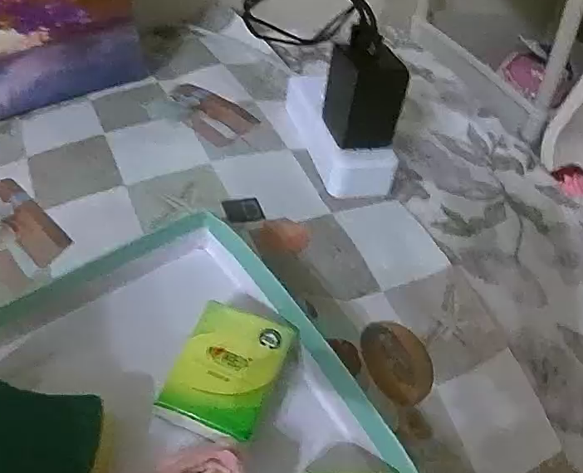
Q1. Determine whether the spot at <0, 466> is positioned at a distance of less than 300 millimeters from the camera.
a. Yes
b. No
A1. a. Yes

Q2. Where along the depth axis is the spot at <399, 314>, counting from the camera?
a. 480 millimeters
b. 785 millimeters
c. 294 millimeters
A2. c. 294 millimeters

Q3. Quick one: depth of the spot at <345, 132>?
a. 329 millimeters
b. 197 millimeters
A3. a. 329 millimeters

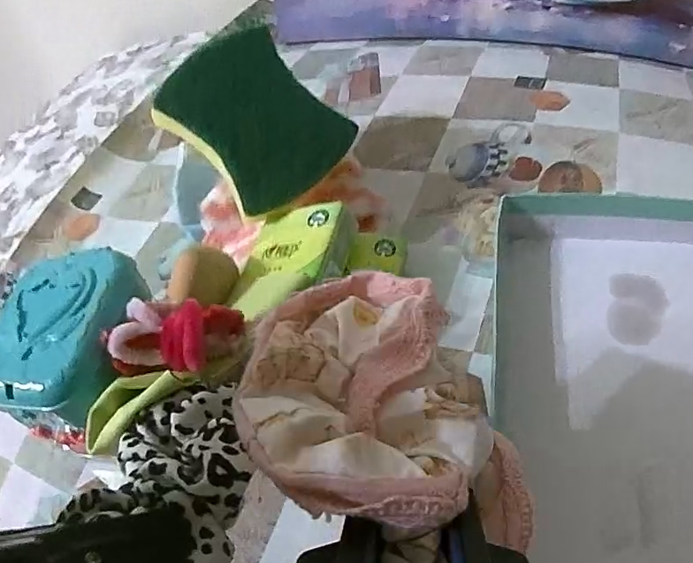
Q4. Determine whether the spot at <35, 97> is positioned at a distance of less than 650 millimeters from the camera.
a. Yes
b. No
A4. b. No

Q5. Where along the depth axis is the spot at <445, 531>, counting from the camera?
a. 399 millimeters
b. 196 millimeters
c. 97 millimeters
A5. c. 97 millimeters

Q6. Quick one: depth of the spot at <429, 100>?
a. 2083 millimeters
b. 1210 millimeters
c. 408 millimeters
d. 703 millimeters
A6. c. 408 millimeters

